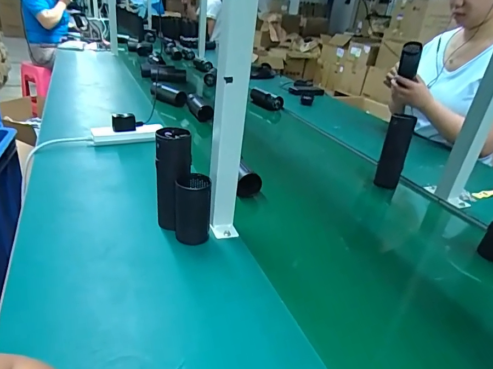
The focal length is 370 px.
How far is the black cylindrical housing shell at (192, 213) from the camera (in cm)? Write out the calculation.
Edges: (193, 172), (191, 245)
Physical span: about 11.5 cm
Span in the image = sqrt((193 - 191)^2 + (245 - 172)^2) = 73 px
Depth = focal length * physical span / span in the image = 370 * 11.5 / 73 = 58.3 cm
